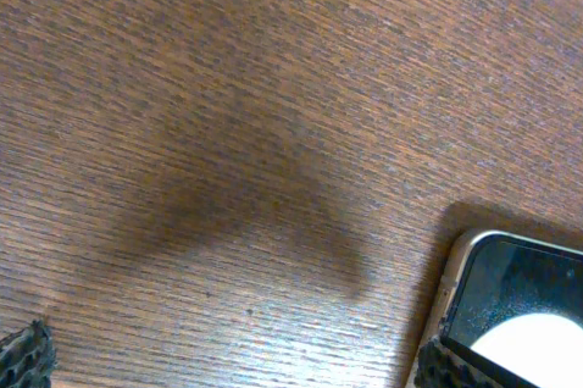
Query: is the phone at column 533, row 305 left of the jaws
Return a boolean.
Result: False
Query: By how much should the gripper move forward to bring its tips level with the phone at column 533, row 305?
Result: 1.0 in
